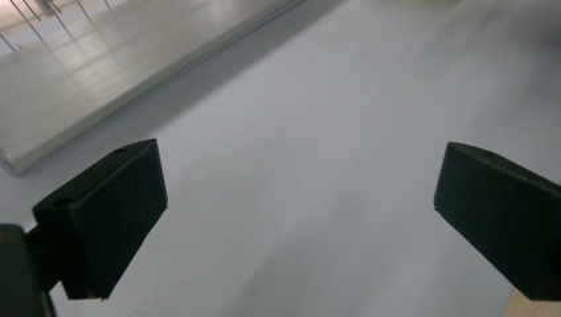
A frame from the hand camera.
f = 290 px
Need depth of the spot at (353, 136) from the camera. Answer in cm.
20.2 centimeters.
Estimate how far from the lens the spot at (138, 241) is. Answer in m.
0.078 meters.
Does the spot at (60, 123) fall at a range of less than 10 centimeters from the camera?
No.
